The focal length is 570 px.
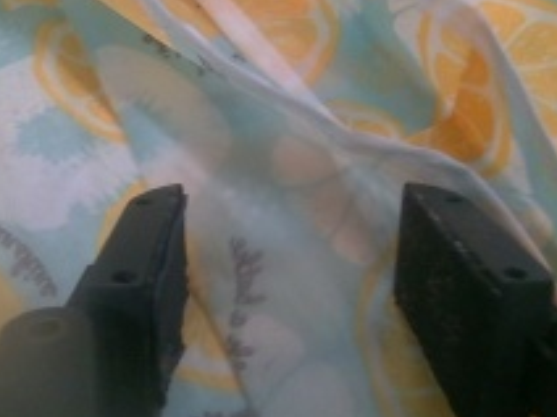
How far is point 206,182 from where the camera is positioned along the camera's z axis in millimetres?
97

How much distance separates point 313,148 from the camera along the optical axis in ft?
0.323

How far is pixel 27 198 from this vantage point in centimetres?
9.3

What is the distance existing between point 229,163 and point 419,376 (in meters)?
0.045

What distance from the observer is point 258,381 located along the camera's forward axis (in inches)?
3.72

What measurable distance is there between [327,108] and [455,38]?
0.027 m

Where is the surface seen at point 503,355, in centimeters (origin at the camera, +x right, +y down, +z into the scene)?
(2.8, 1.8, 7.2)

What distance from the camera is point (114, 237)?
79 mm

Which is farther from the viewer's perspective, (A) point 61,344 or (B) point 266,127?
(B) point 266,127

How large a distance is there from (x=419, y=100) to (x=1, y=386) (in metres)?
0.080

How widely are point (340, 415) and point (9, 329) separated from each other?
0.181 ft

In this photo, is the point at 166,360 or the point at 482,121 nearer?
the point at 166,360

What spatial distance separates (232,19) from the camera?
0.370ft

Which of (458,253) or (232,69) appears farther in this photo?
(232,69)

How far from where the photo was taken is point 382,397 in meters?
0.089

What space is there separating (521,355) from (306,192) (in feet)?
0.131

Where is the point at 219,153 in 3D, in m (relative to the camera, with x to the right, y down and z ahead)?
(-0.010, -0.010, 0.098)

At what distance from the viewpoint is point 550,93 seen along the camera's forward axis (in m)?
0.121

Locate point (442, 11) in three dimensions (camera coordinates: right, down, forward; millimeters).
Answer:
(30, -36, 106)

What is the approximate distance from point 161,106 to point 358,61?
38 millimetres

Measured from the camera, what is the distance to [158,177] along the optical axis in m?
0.097
